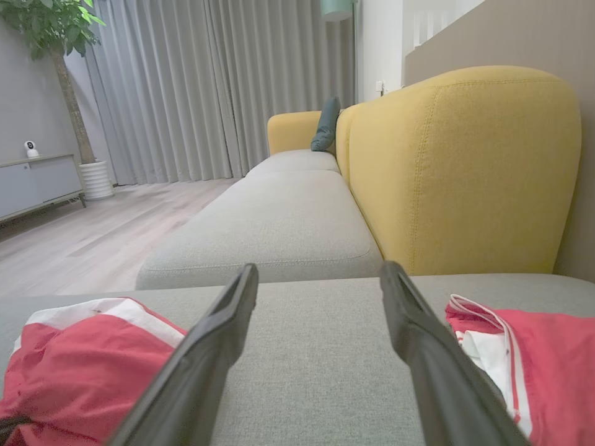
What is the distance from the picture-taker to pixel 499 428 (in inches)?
1.93

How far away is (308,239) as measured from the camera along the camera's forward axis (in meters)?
0.694

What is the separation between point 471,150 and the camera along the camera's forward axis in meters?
0.489

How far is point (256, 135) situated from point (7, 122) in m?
2.246

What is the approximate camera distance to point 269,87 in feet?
11.854

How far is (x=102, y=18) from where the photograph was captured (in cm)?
349.1

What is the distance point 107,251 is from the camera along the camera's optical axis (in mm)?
1761

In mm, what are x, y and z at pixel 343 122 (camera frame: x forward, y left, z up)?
(1891, -279, 604)

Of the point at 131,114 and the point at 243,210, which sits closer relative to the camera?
the point at 243,210

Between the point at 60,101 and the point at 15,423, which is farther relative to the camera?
the point at 60,101

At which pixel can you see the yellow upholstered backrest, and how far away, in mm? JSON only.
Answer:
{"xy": [463, 167], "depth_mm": 497}

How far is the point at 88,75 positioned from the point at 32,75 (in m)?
0.802

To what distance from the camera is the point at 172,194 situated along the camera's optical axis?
3235 mm

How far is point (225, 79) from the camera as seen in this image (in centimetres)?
361.1

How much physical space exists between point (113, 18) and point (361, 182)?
3838mm

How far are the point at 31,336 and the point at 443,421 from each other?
0.324 m

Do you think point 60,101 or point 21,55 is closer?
point 21,55

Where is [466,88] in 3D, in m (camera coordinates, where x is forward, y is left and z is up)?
(0.486, -0.270, 0.215)
